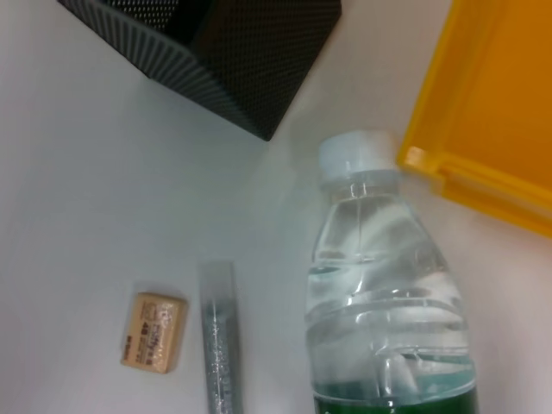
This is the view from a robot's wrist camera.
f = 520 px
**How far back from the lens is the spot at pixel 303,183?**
0.240 m

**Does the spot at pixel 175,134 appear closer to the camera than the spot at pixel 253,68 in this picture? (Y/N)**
N

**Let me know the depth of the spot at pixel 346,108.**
0.241 m

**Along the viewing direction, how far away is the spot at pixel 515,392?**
0.217 m

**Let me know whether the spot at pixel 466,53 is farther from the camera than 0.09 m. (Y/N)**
Y

